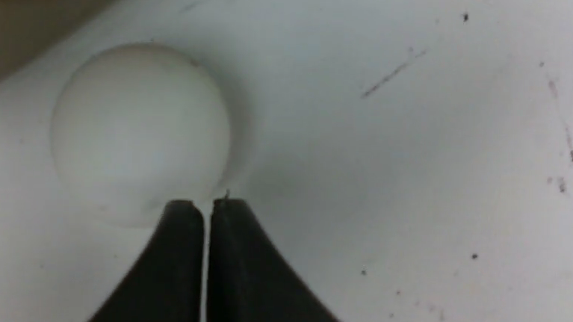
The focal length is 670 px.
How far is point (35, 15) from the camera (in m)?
0.154
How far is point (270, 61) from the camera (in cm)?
18.2
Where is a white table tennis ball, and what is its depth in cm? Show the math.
Position in the image: (140, 119)
Edge pixels: (57, 171), (221, 95)
Size in pixels = √((221 - 57)² + (171 - 95)²) = 181 px
Actual size ≈ 4.0 cm
Depth = focal length · actual size / size in pixels = 670 · 4.0 / 181 = 14.8 cm
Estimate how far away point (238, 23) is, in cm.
18.7
